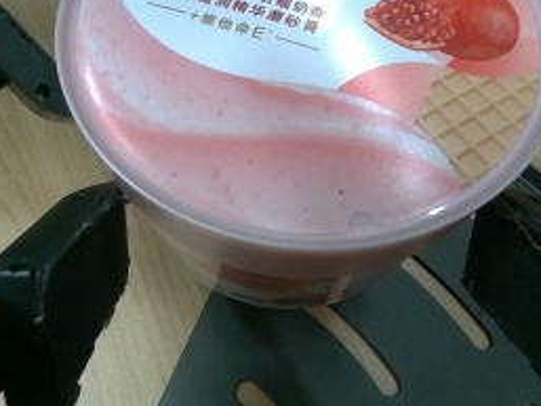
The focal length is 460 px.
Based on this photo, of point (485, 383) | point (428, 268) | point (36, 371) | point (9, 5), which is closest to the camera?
point (36, 371)

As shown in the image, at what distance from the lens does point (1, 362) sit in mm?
61

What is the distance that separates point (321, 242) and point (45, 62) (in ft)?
0.234

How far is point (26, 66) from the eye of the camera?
9.2 centimetres

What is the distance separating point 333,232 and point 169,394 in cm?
12.2

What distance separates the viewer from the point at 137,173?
65mm

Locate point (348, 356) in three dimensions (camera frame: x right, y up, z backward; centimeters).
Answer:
(2.8, -5.5, -16.8)

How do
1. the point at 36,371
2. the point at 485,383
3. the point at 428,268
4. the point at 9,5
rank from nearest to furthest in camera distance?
the point at 36,371 → the point at 485,383 → the point at 428,268 → the point at 9,5

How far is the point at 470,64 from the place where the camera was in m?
0.073

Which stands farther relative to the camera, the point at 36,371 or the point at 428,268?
the point at 428,268

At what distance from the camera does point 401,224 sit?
6.5 centimetres

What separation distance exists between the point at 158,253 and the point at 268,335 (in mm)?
55

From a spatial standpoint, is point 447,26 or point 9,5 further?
point 9,5

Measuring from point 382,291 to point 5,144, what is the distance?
7.09 inches

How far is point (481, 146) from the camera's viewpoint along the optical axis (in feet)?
0.229

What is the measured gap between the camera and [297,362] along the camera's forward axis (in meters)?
0.166

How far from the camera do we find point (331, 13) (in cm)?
7.6

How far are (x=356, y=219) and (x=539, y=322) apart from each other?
0.037 meters

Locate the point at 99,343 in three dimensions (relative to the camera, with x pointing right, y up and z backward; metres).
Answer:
(-0.062, -0.052, -0.166)

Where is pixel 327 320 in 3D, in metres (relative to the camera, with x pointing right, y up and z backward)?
(0.021, -0.044, -0.174)

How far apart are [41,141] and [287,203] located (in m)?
0.184

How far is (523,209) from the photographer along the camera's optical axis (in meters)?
0.080
